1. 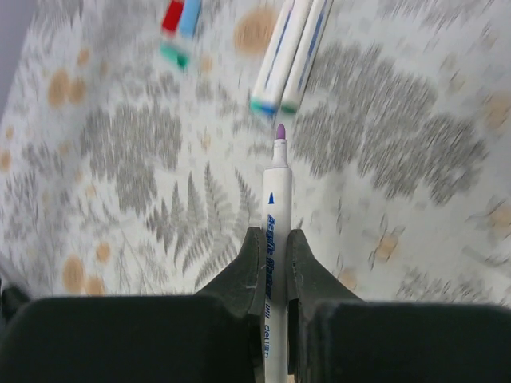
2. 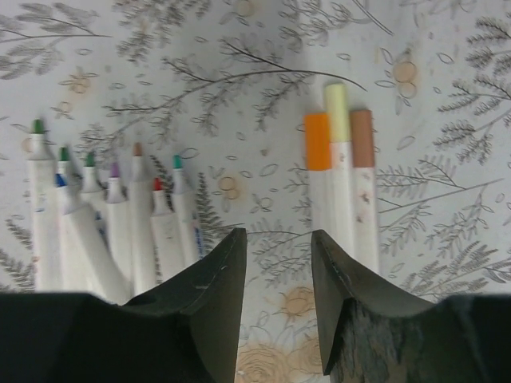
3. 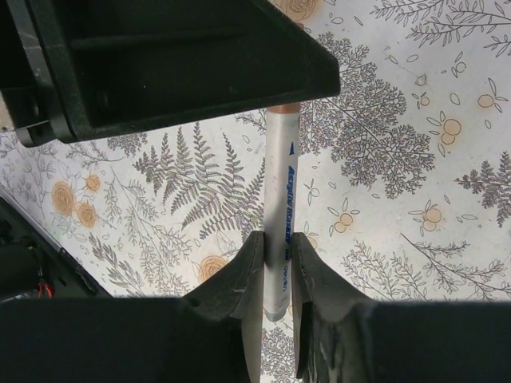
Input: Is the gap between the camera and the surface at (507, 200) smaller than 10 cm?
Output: no
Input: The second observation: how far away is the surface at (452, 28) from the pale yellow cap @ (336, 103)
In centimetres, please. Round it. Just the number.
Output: 8
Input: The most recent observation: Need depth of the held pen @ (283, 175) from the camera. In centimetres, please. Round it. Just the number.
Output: 13
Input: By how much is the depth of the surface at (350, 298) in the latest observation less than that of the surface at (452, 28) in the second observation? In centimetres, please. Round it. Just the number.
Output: 11
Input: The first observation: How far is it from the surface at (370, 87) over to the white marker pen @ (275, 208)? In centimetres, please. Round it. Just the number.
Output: 12
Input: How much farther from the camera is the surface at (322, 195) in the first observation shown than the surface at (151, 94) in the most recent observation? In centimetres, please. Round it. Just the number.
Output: 12
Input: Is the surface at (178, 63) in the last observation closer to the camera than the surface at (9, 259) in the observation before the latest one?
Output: yes
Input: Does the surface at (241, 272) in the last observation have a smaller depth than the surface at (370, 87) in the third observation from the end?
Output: yes
